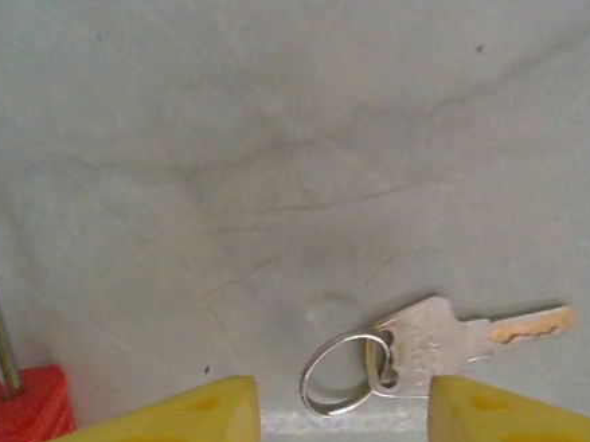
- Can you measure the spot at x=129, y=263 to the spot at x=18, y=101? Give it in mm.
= 36
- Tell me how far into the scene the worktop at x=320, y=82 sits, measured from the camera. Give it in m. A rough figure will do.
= 0.11
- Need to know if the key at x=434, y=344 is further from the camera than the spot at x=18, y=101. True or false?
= True
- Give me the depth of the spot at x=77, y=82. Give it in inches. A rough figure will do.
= 4
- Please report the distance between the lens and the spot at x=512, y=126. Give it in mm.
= 112
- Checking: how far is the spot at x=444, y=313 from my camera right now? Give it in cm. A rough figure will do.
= 12
